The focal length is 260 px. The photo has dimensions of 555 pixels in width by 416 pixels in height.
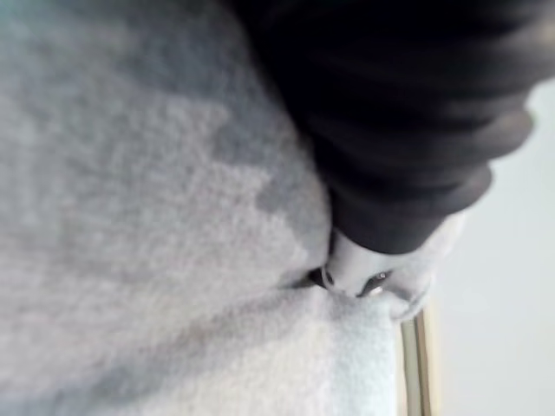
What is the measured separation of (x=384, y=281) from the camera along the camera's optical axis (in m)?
0.098

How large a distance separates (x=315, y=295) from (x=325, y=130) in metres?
0.062

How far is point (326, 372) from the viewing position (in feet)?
0.324

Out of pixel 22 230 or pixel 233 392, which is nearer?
pixel 22 230

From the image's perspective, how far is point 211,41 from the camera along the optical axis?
0.053 meters

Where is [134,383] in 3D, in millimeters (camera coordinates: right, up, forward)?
(-39, -44, 69)

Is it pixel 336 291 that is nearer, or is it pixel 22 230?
pixel 22 230

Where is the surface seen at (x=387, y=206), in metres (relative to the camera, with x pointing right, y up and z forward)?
(0.025, 0.002, 0.065)

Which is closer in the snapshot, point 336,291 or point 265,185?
point 265,185

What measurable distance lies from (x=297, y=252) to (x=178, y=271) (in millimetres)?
35

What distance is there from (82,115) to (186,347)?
0.218 feet

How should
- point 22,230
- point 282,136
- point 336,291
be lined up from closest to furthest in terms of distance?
point 22,230, point 282,136, point 336,291

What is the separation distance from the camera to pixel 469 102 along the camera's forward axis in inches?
1.78

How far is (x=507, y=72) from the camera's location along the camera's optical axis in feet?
0.135

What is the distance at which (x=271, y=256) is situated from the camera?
7.7 centimetres

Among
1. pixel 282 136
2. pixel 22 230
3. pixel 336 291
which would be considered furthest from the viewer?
pixel 336 291

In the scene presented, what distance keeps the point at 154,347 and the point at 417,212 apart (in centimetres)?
7.9

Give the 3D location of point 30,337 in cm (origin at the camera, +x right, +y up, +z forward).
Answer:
(-4.8, -2.3, 5.0)

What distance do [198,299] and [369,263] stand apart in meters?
0.055

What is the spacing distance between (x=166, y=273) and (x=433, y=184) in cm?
6.5

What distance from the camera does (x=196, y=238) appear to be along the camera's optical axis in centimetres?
6.1

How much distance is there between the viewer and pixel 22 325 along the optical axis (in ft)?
0.155

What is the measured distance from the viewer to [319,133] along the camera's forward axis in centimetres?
6.4
